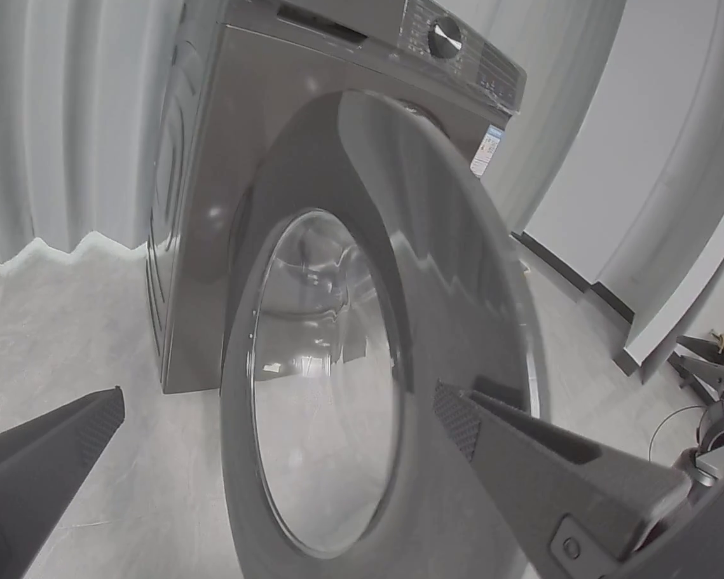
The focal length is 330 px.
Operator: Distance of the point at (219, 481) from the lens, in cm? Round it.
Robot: About 58 cm.
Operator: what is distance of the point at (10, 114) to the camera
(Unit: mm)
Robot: The camera is 408 mm from the point at (10, 114).
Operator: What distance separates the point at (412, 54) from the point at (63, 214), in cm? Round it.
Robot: Just about 92 cm.
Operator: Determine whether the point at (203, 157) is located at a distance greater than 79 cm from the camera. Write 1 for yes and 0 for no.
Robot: 0
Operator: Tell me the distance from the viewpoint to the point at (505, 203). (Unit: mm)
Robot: I'd estimate 2163 mm.
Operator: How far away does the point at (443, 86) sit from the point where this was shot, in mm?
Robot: I'd estimate 457 mm.
